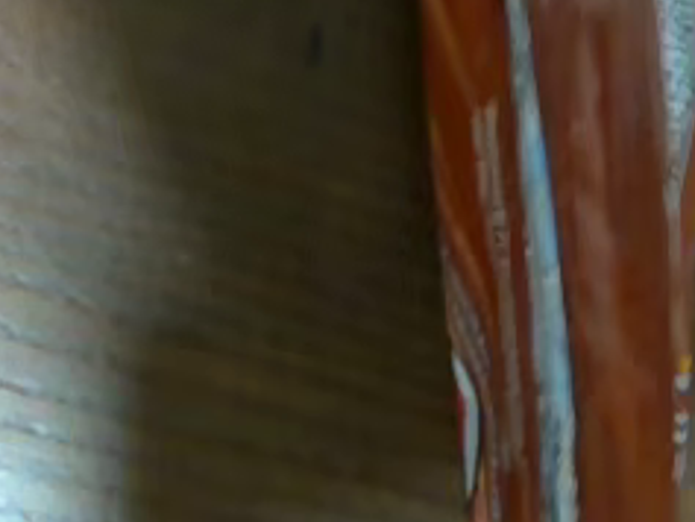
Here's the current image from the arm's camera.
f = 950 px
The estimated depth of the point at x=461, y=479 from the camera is 13 cm.
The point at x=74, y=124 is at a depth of 12 cm.
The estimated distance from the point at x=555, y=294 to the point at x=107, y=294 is 6 cm.
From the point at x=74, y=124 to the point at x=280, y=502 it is 5 cm.
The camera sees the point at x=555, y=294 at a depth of 10 cm.
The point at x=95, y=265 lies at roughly 12 cm from the camera.
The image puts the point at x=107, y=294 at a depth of 12 cm.
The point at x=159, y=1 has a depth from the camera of 13 cm.
